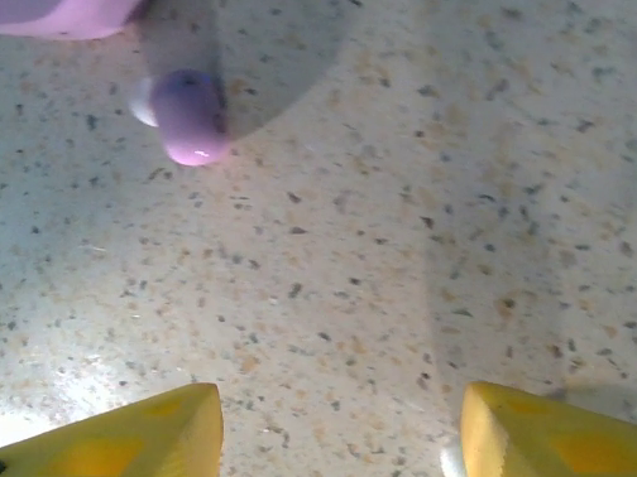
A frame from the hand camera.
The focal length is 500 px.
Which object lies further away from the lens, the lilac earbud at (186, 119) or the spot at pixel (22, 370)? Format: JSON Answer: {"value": "spot at pixel (22, 370)"}
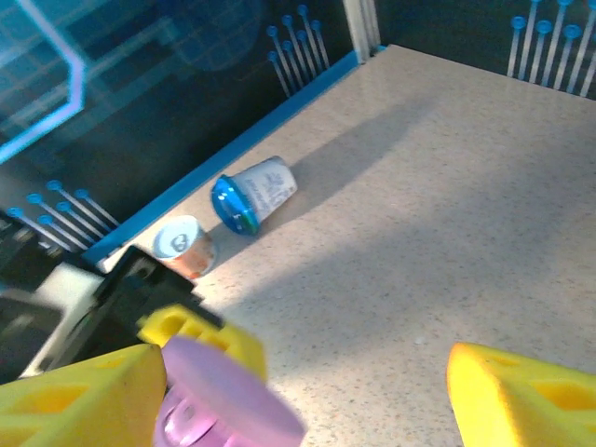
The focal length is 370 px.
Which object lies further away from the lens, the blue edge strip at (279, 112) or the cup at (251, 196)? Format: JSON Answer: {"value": "blue edge strip"}
